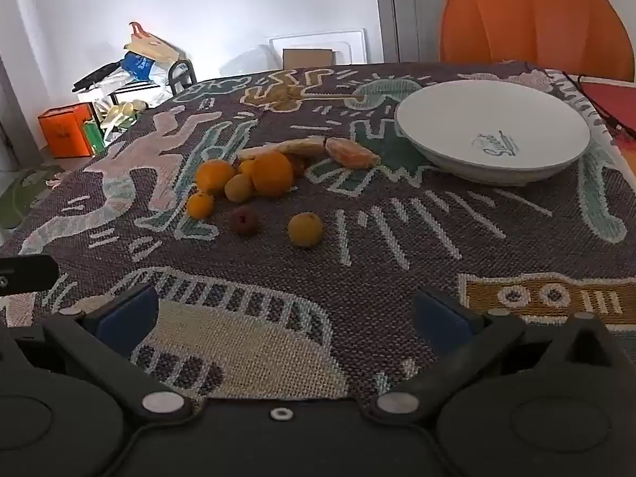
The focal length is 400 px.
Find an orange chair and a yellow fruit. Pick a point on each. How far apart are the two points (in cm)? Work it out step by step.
Orange chair: pixel (536, 23), depth ≈ 71.7 cm
Yellow fruit: pixel (306, 229), depth ≈ 30.7 cm
Difference across the image ≈ 69.6 cm
Depth difference = 71.7 − 30.7 = 41.0 cm
Straight-line distance = √(difference across the image² + depth difference²) = √(69.6² + 41.0²) = 80.8 cm
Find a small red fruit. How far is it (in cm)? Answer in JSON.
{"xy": [243, 223], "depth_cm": 33.3}
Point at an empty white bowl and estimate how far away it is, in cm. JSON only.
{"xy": [493, 132], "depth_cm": 39.4}
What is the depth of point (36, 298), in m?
0.304
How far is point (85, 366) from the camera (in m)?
0.062
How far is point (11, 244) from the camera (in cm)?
39.3
